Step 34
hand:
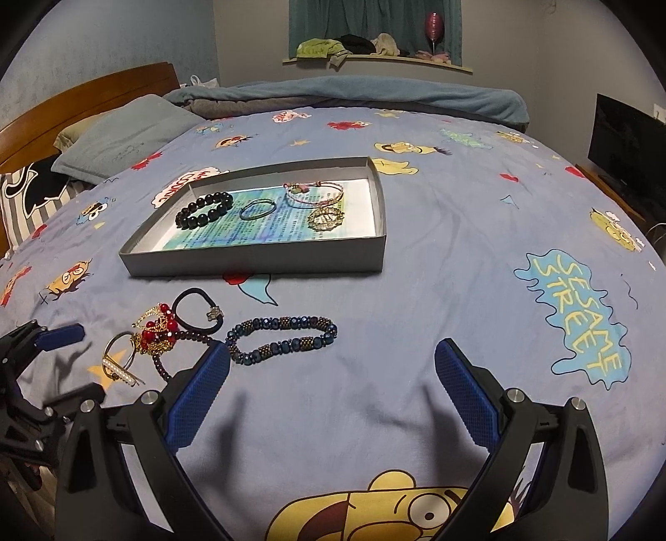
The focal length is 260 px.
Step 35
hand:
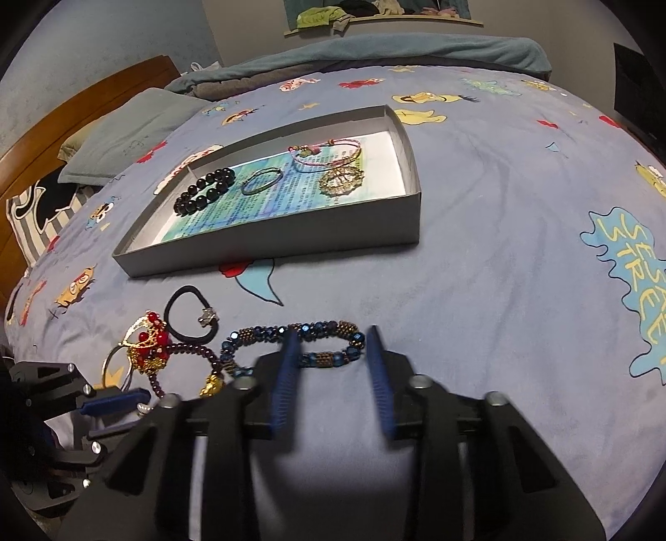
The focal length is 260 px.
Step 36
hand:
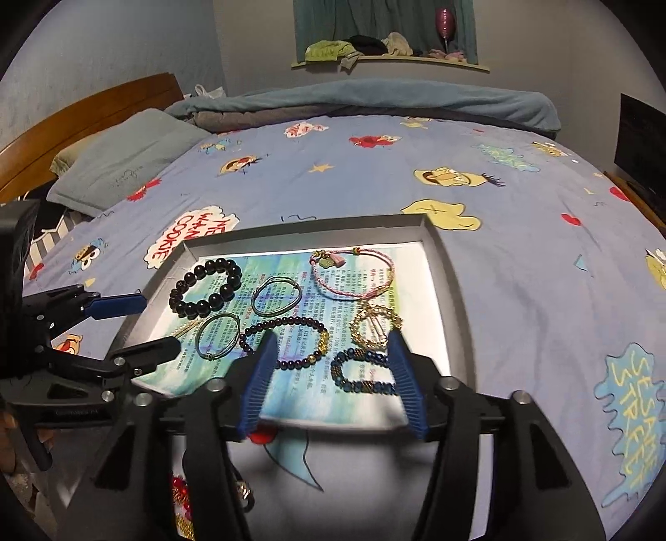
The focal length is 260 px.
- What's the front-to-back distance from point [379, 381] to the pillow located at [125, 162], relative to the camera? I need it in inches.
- 18.1 inches.
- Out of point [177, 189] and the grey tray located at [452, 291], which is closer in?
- The grey tray located at [452, 291].
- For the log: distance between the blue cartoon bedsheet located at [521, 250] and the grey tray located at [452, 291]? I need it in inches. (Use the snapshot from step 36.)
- 5.5 inches.
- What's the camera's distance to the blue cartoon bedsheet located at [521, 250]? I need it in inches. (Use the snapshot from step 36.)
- 8.9 inches.
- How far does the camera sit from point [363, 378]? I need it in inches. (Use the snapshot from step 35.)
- 4.1 inches.
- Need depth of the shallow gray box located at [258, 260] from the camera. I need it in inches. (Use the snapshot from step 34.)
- 8.2 inches.
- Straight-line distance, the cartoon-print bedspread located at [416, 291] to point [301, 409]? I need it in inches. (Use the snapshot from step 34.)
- 4.7 inches.
